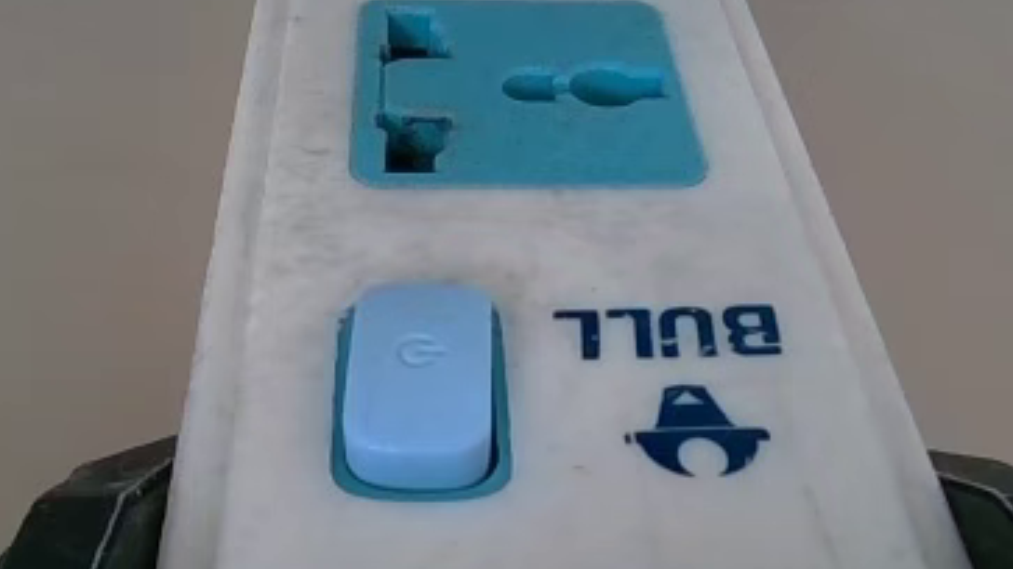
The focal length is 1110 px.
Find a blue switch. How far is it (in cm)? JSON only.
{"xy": [417, 403], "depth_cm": 7.6}
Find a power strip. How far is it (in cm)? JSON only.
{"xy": [553, 481], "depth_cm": 7.6}
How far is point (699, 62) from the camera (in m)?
0.110
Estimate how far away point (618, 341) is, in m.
0.084
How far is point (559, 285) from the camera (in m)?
0.088
